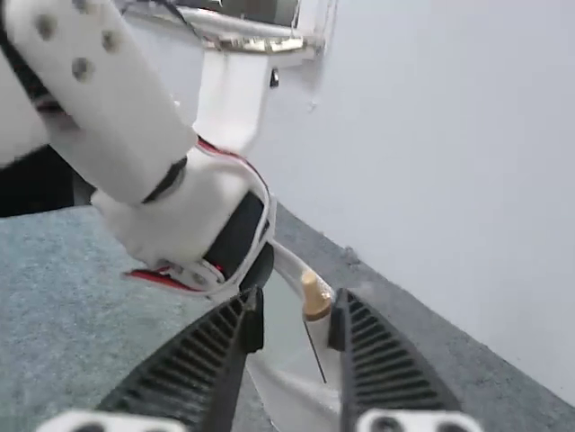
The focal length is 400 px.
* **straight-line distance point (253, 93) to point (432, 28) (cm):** 38.0
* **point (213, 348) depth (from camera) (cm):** 9.6
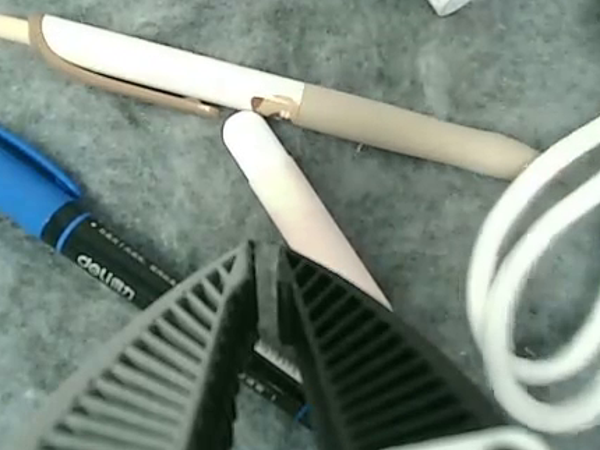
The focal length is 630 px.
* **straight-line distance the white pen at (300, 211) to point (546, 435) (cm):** 8.7
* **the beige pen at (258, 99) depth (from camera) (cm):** 16.8
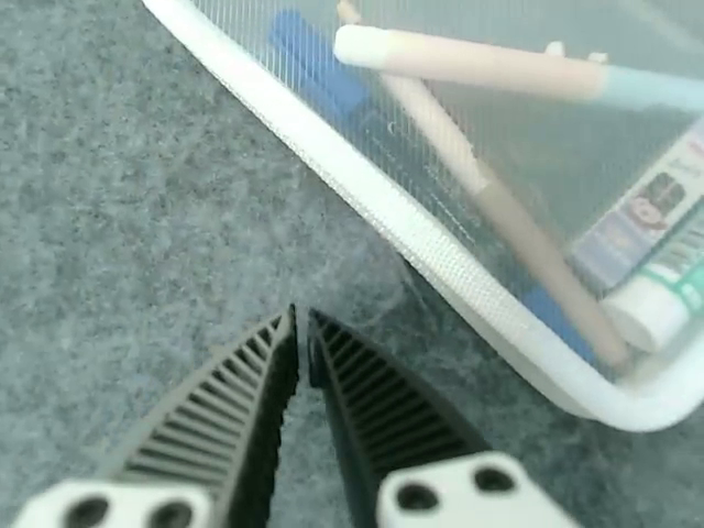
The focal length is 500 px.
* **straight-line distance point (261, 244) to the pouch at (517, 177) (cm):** 8.1
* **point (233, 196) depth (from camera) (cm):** 15.7
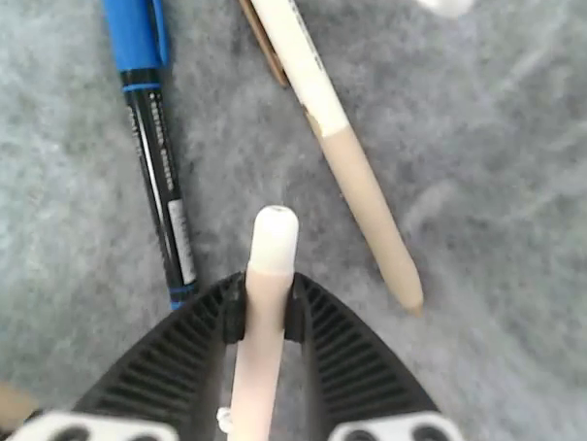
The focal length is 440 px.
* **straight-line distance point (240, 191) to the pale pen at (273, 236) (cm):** 3.8
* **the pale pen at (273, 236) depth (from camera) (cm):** 11.7
